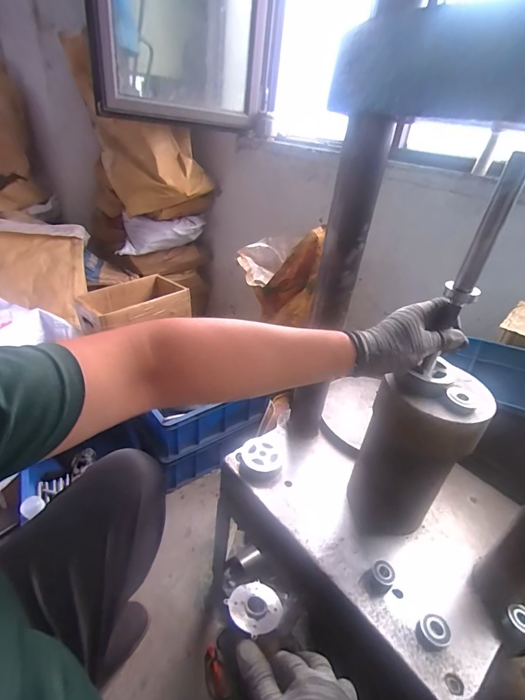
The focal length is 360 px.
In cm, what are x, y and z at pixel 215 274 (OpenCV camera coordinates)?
(-24.7, -40.2, 191.7)

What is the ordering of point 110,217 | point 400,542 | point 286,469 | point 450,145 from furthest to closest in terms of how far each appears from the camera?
point 110,217, point 450,145, point 286,469, point 400,542

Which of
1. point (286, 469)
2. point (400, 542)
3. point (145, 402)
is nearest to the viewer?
point (145, 402)

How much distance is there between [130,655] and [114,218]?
1760mm

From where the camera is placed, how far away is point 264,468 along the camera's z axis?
2.137 ft

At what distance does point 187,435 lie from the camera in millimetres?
1056

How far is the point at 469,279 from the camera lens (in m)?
0.43

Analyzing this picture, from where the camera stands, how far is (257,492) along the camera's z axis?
64.1 centimetres

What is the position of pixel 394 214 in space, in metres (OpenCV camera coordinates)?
(0.402, -0.411, 1.095)

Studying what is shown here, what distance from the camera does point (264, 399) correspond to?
125.1 centimetres

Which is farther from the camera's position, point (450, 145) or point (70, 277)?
point (70, 277)

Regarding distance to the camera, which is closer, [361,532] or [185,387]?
[185,387]

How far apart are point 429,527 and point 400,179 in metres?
0.91

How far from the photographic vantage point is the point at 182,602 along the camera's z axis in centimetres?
87.7

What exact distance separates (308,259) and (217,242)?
2.505 ft

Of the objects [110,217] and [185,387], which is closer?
[185,387]

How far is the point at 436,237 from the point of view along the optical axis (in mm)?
1088

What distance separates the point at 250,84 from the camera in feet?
4.86

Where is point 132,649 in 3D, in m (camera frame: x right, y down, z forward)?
(-0.282, 0.651, 0.789)

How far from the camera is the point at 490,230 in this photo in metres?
0.40

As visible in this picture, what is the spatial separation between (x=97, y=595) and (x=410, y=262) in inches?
45.47

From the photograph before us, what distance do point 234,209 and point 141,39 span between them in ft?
4.55

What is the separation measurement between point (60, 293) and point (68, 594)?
1.34 meters
